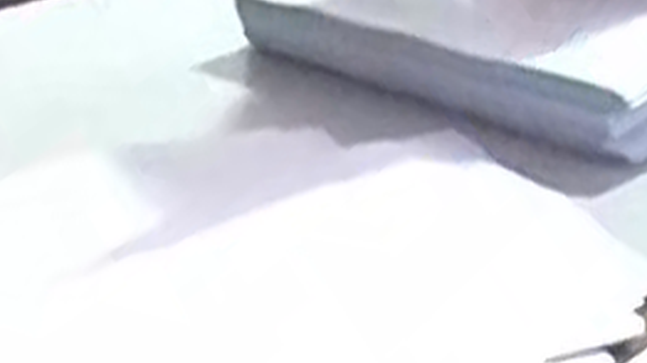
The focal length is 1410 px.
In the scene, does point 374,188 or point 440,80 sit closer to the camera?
point 374,188

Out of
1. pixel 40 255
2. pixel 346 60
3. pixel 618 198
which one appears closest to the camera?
pixel 40 255

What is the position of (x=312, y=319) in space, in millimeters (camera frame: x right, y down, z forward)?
(-5, 68, 690)

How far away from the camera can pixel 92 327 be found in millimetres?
656

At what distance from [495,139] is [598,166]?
0.070m

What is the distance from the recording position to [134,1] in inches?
42.31

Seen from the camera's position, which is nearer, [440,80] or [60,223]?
[60,223]

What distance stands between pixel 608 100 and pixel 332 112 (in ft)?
0.599

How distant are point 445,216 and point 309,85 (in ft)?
0.724

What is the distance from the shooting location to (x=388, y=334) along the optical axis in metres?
0.701

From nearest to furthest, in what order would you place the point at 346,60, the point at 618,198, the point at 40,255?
the point at 40,255 → the point at 618,198 → the point at 346,60

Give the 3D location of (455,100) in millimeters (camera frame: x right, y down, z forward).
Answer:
(75, -46, 806)

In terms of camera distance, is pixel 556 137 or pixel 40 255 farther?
pixel 556 137

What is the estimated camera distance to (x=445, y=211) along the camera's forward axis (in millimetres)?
702

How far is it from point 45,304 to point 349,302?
148mm

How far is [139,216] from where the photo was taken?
2.282ft

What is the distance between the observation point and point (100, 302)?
659 millimetres

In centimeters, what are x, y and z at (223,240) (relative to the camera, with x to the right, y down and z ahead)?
(-4.9, 2.9, 68.2)

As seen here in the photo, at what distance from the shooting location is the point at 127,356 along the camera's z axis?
0.663 m

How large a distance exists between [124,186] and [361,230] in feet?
0.401

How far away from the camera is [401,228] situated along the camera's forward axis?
2.306 ft

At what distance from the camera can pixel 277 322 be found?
27.14 inches

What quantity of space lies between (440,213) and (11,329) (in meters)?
0.217
